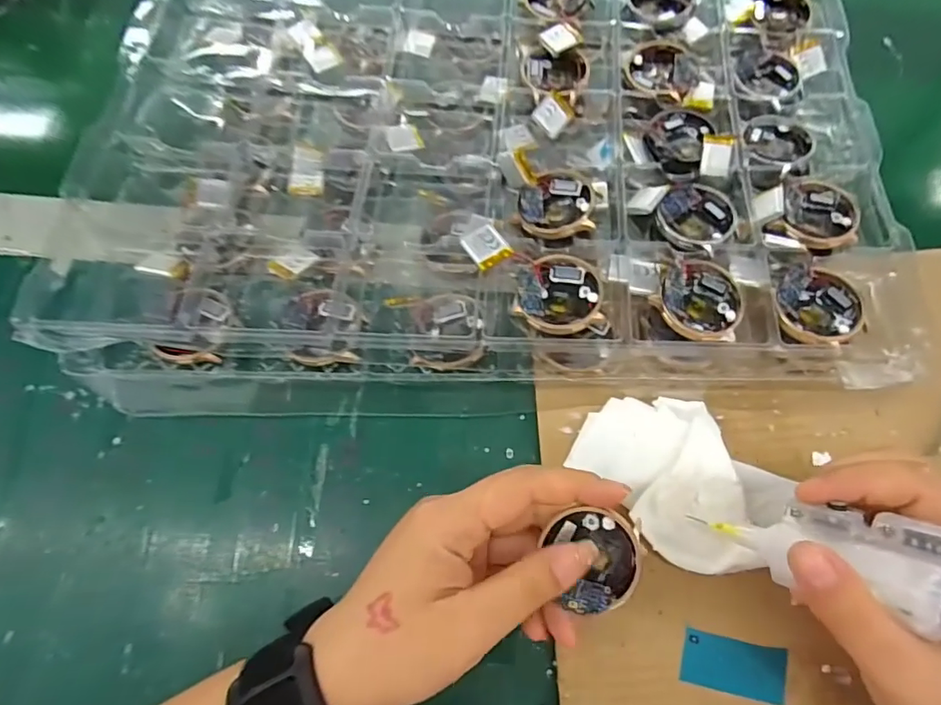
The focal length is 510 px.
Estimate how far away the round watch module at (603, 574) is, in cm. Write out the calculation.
Edge pixels: (590, 507), (590, 615)
Real size ~ 4.6 cm
Size in pixels = 615 - 507 = 108 px
Depth = focal length * real size / size in pixels = 510 * 4.6 / 108 = 21.7 cm
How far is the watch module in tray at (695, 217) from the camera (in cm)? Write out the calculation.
Edge pixels: (653, 217), (738, 217)
Real size ~ 4.7 cm
Size in pixels = 738 - 653 = 85 px
Depth = focal length * real size / size in pixels = 510 * 4.7 / 85 = 28.2 cm
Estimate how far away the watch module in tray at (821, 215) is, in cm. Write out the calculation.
Edge pixels: (782, 216), (860, 217)
Real size ~ 4.4 cm
Size in pixels = sqrt((860 - 782)**2 + (217 - 216)**2) = 78 px
Depth = focal length * real size / size in pixels = 510 * 4.4 / 78 = 28.8 cm
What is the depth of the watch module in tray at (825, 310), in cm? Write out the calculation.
Edge pixels: (775, 305), (863, 305)
Real size ~ 4.5 cm
Size in pixels = 863 - 775 = 88 px
Depth = focal length * real size / size in pixels = 510 * 4.5 / 88 = 26.1 cm
